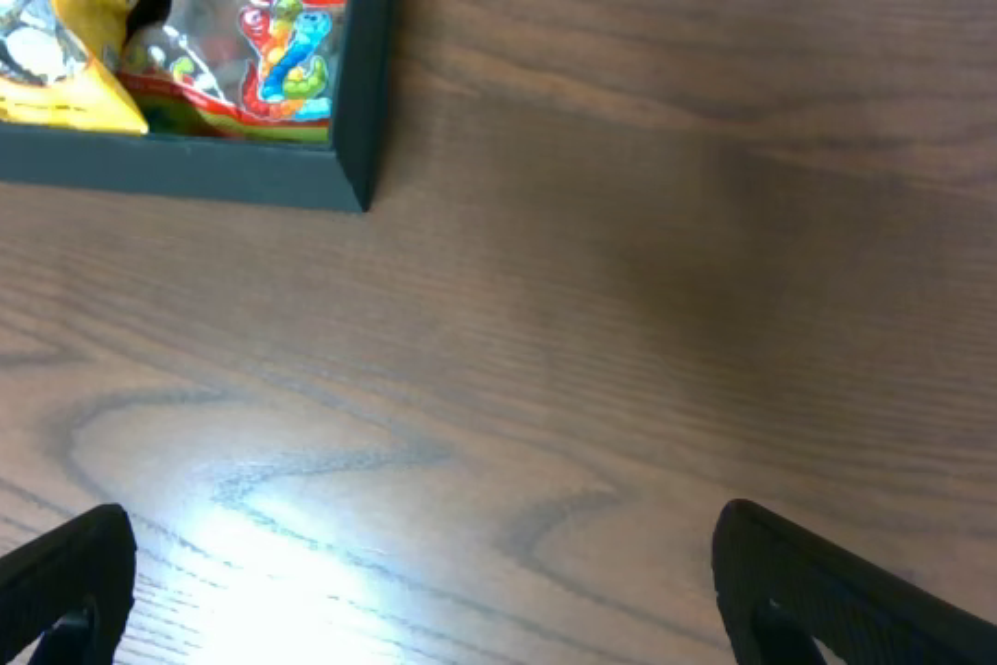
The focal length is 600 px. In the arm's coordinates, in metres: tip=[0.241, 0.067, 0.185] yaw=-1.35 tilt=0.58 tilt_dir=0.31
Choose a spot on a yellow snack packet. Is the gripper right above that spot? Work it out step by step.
Yellow snack packet: at (8, 58)
Going straight down, the gripper lands at: (441, 465)
Offset right in the image: about -0.174 m
Offset up in the image: about 0.165 m
Image right, in the arm's axes = (cos(yaw), sin(yaw)) = (cos(-1.35), sin(-1.35)) = (0.219, -0.976)
Image up, in the arm's axes = (-sin(yaw), cos(yaw)) = (0.976, 0.219)
Move = offset right * image right + offset up * image up = -0.174 * (0.219, -0.976) + 0.165 * (0.976, 0.219) = (0.123, 0.206) m
Target = tip + move = (0.241, 0.067) + (0.123, 0.206) = (0.364, 0.273) m
Length of the move = sqrt(0.123^2 + 0.206^2) = 0.240 m
Lined up (within 0.02 m)? 0.240 >= 0.02, so no
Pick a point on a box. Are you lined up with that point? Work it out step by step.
Box: at (283, 174)
Going straight down, the gripper lands at: (441, 465)
Offset right in the image: about -0.066 m
Offset up in the image: about 0.125 m
Image right, in the arm's axes = (cos(yaw), sin(yaw)) = (cos(-1.35), sin(-1.35)) = (0.219, -0.976)
Image up, in the arm's axes = (-sin(yaw), cos(yaw)) = (0.976, 0.219)
Move = offset right * image right + offset up * image up = -0.066 * (0.219, -0.976) + 0.125 * (0.976, 0.219) = (0.108, 0.092) m
Target = tip + move = (0.241, 0.067) + (0.108, 0.092) = (0.349, 0.159) m
Length of the move = sqrt(0.108^2 + 0.092^2) = 0.142 m
Lined up (within 0.02 m)? 0.142 >= 0.02, so no
